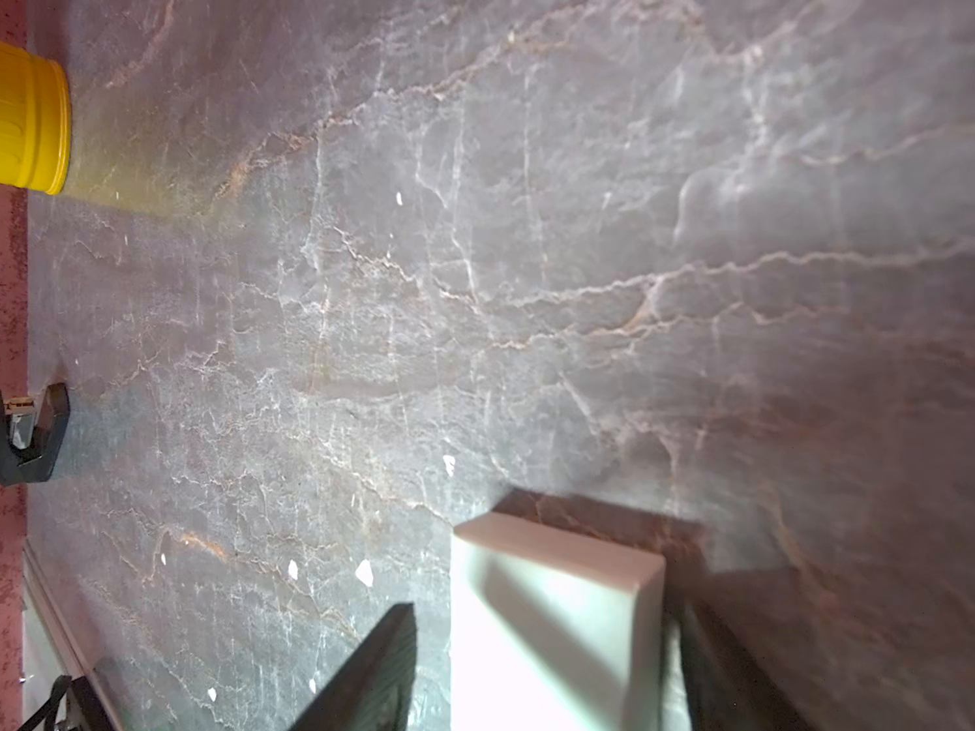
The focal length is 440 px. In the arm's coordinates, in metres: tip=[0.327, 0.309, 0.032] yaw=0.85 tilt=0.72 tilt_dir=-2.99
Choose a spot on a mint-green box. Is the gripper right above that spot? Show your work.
Mint-green box: at (546, 685)
Where the gripper would land: (543, 632)
Gap right in the image ≈ 0.001 m
Gap up in the image ≈ -0.011 m
Image right, in the arm's axes = (cos(yaw), sin(yaw)) = (cos(0.85), sin(0.85)) = (0.660, 0.751)
Image up, in the arm's axes = (-sin(yaw), cos(yaw)) = (-0.751, 0.660)
Move = gap right × image right + gap up × image up = 0.001 × (0.660, 0.751) + (-0.011) × (-0.751, 0.660) = (0.009, -0.007) m
New position = tip + move = (0.327, 0.309) + (0.009, -0.007) = (0.336, 0.302) m
Length of the move = √(0.009² + (-0.007)²) = 0.011 m
Lined up (within 0.02 m)? 0.011 < 0.02, so yes
